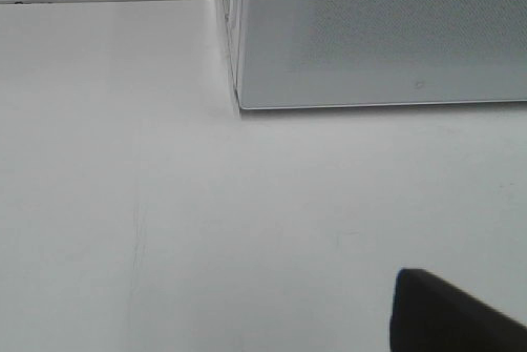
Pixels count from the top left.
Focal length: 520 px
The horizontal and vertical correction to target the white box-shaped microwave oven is 12.7 cm right and 3.8 cm up.
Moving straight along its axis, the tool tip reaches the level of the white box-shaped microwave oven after 37.2 cm.
